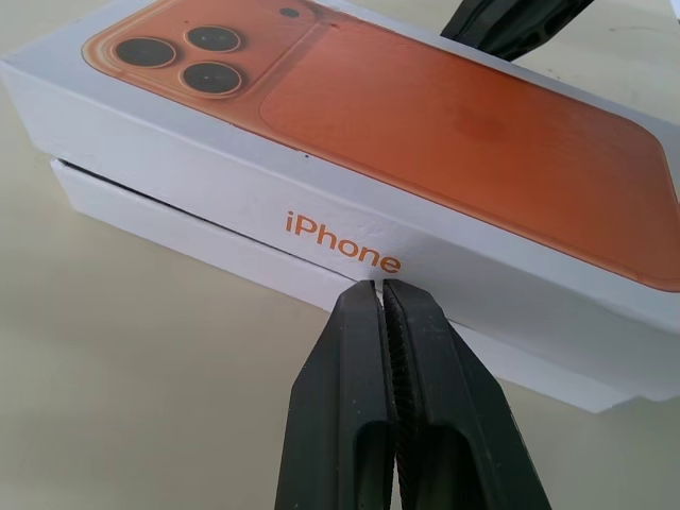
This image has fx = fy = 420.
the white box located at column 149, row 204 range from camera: 10.9 centimetres
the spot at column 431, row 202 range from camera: 8.7 centimetres
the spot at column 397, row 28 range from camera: 13.4 centimetres
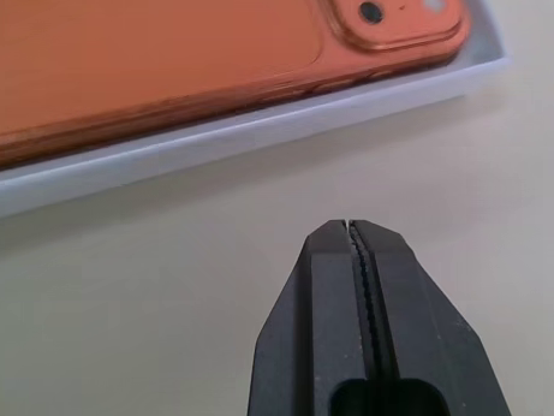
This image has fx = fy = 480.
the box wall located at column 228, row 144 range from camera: 12.0 centimetres
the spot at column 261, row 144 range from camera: 12.5 centimetres
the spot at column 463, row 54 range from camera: 14.9 centimetres
